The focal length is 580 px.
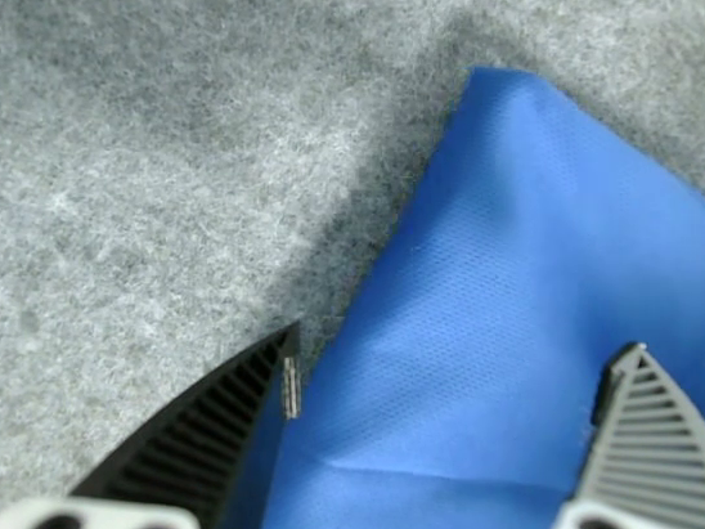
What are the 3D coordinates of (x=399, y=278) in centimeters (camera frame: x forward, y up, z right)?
(13.6, -0.3, 1.1)

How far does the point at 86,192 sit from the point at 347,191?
0.069m

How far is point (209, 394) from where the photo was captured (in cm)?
10.1

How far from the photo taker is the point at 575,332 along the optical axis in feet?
0.469

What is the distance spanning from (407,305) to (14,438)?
11.7cm

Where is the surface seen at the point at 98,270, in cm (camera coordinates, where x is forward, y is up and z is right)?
(15.4, -0.2, -6.8)

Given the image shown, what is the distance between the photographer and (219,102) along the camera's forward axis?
0.486 ft

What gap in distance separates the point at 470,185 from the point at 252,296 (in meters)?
0.068

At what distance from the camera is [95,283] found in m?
0.154

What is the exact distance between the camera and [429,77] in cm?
15.5

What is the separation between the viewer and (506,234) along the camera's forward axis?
0.132m

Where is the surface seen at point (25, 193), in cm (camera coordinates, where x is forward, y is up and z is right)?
(14.6, 1.8, -8.4)

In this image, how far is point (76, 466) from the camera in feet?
0.548

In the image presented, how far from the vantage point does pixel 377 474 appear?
0.143m

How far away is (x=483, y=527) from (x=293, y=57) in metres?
0.130

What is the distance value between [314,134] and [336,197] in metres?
0.018

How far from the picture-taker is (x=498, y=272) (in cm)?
13.3

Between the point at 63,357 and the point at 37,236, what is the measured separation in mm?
34
